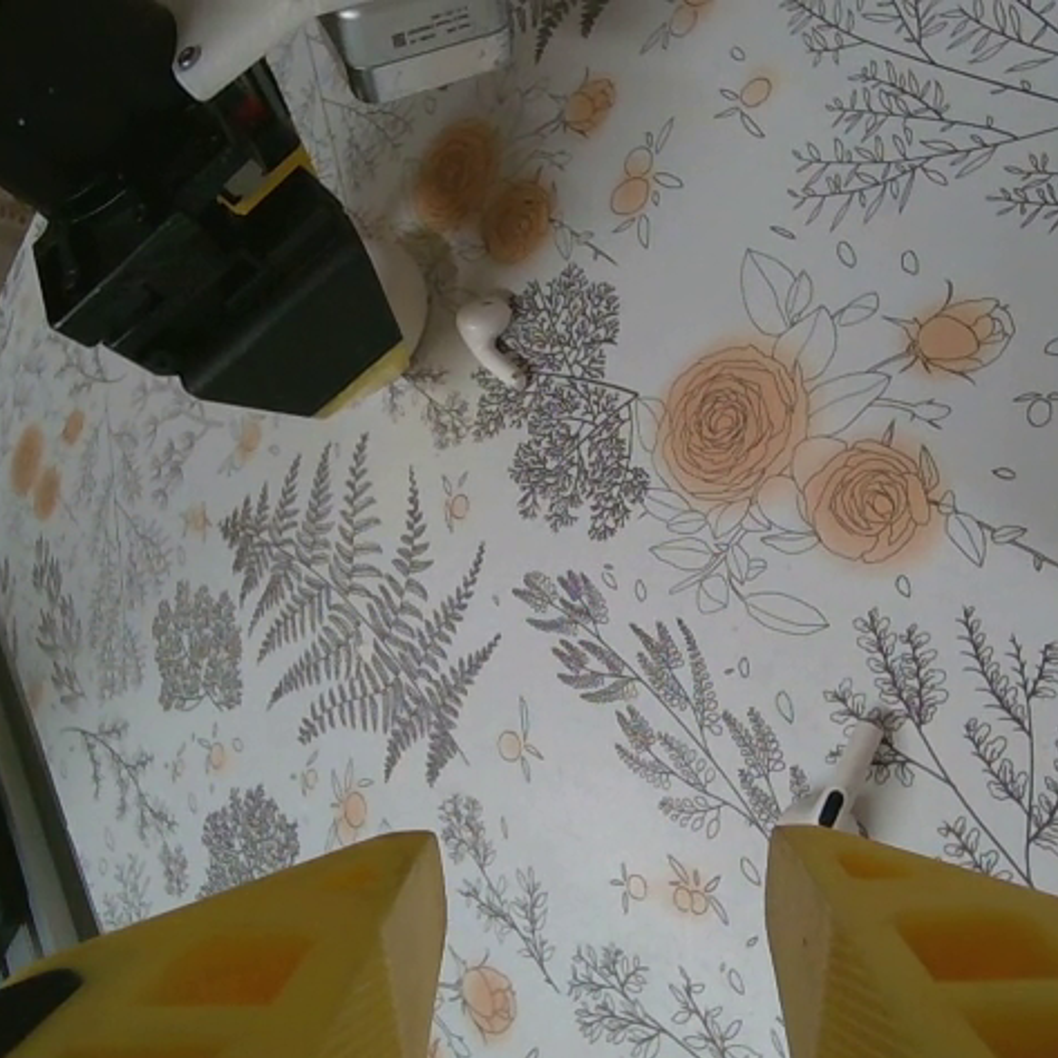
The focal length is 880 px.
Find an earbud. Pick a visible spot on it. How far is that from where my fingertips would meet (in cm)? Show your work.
Where the fingertips would meet: pixel (605, 868), depth ~ 9.3 cm
Earbud: pixel (482, 318), depth ~ 26.2 cm
Ahead = object depth - fingertip depth = 26.2 - 9.3 = 16.9 cm
Right of the fingertips ~ -3.5 cm
Down from the fingertips ~ -10.1 cm
Distance = sqrt(ahead**2 + right**2 + down**2) = sqrt(16.9**2 + (-3.5)**2 + (-10.1)**2) = 20.0 cm
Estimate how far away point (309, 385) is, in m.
0.24
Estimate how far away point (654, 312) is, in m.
0.23
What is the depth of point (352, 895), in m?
0.07
